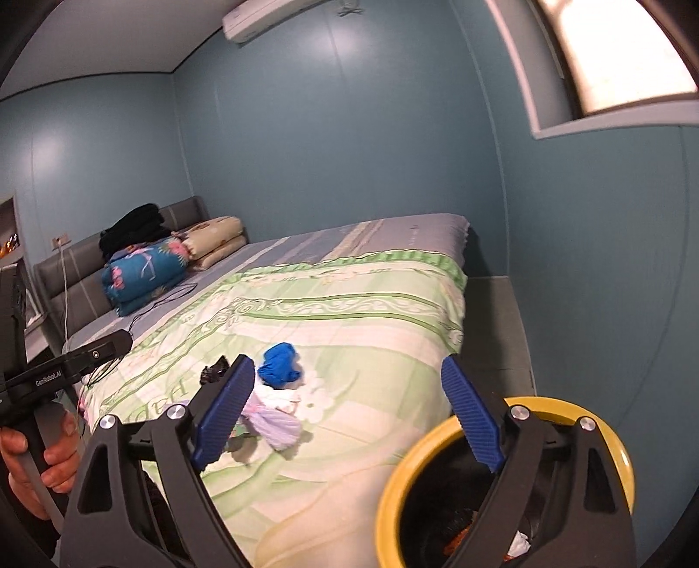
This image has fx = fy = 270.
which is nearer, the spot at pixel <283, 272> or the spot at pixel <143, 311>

spot at pixel <283, 272>

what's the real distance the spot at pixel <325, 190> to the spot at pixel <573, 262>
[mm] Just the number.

1644

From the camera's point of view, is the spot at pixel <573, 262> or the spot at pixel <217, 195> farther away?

spot at pixel <217, 195>

